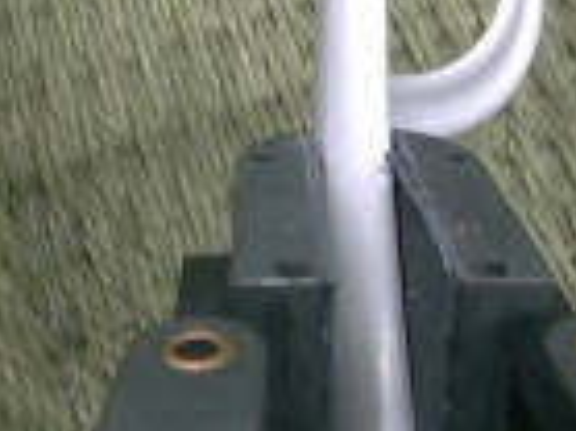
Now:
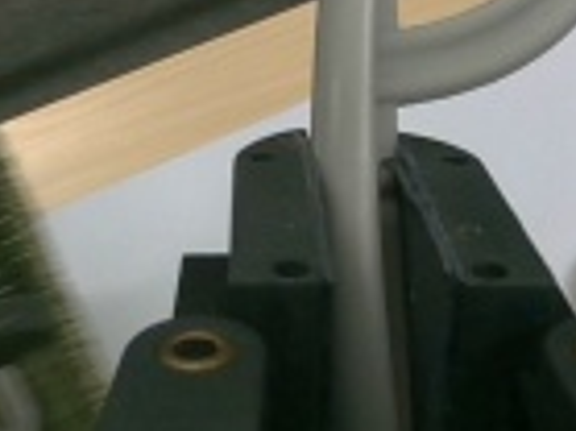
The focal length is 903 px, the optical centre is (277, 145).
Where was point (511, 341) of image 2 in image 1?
on the gripper
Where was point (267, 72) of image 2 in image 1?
out of view
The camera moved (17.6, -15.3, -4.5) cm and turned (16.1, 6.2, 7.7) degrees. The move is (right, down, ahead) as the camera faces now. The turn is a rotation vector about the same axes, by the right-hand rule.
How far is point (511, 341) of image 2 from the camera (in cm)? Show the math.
Same point in image 1: it moves with the camera, so can't triangulate
Depth by eye ≈ 7.8 cm
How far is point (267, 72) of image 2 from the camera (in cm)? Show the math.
Same point in image 1: out of view, so can't triangulate
Depth by eye ≈ 55.1 cm
